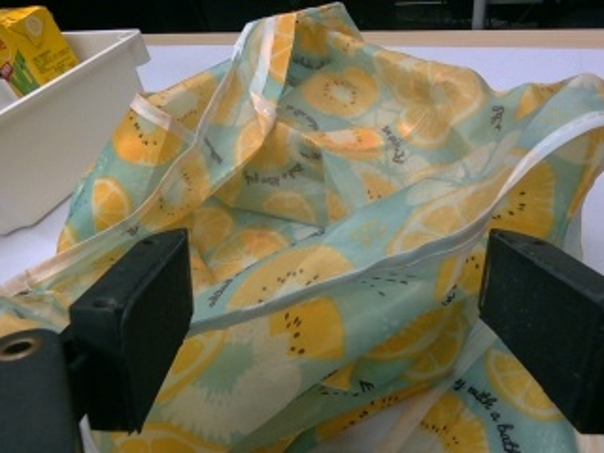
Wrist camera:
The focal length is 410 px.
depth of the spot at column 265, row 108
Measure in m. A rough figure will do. 0.22 m
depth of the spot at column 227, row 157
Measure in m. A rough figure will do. 0.22 m
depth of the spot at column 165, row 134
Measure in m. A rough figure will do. 0.21 m
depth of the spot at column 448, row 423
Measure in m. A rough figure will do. 0.15 m
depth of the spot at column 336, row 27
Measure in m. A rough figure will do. 0.25 m
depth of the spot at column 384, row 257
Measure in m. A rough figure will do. 0.13 m
